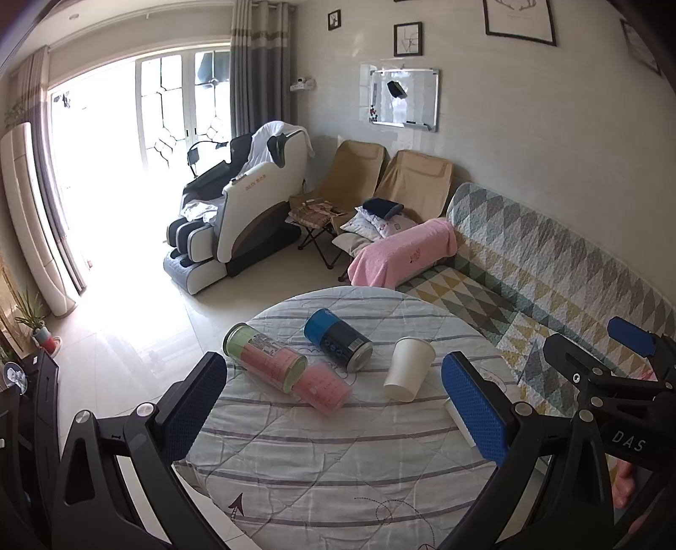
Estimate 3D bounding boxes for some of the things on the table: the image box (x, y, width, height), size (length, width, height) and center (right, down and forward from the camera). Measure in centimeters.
1. pink plastic cup: [292, 363, 60, 53], [6.8, 5.8, 5.6], [-2.0, 17.4, 35.4] cm
2. white paper cup: [384, 337, 52, 65], [8.6, 6.5, 6.2], [11.1, 15.7, 38.1] cm
3. blue and black can: [304, 308, 69, 64], [11.8, 5.1, 5.8], [-0.2, 12.0, 43.0] cm

